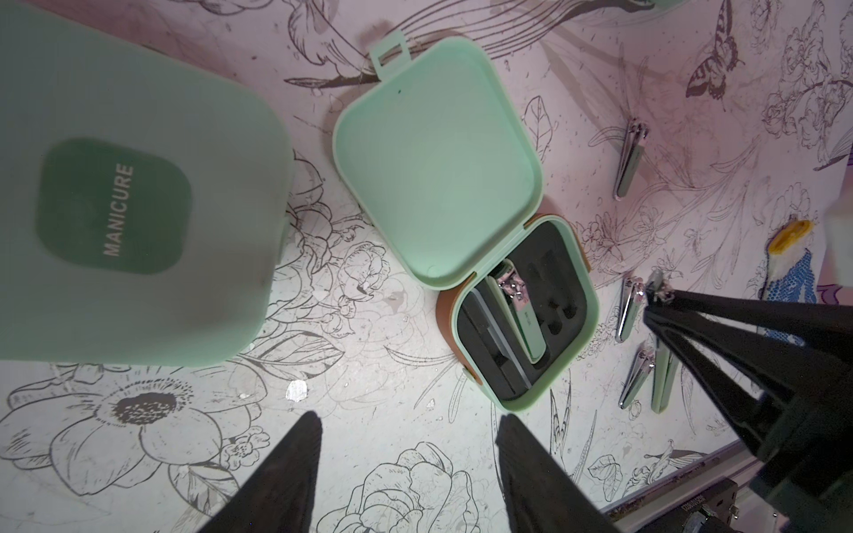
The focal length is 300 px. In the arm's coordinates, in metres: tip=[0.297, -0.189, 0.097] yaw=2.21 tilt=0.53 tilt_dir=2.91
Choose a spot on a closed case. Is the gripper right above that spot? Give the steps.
Closed case: pixel (116, 207)
Where the gripper would land: (352, 335)
Gap right in the image: about -0.086 m
Gap up in the image: about 0.067 m
Image right, in the arm's axes = (cos(yaw), sin(yaw)) = (cos(2.21), sin(2.21)) = (-0.597, 0.803)
Image up, in the arm's axes = (-sin(yaw), cos(yaw)) = (-0.803, -0.597)
Move = gap right * image right + gap up * image up = -0.086 * (-0.597, 0.803) + 0.067 * (-0.803, -0.597) = (-0.002, -0.109) m
Target = tip + move = (0.297, -0.189) + (-0.002, -0.109) = (0.295, -0.298) m
Distance to move = sqrt((-0.002)^2 + (-0.109)^2) = 0.109 m
Lined up (within 0.02 m)? 0.109 >= 0.02, so no
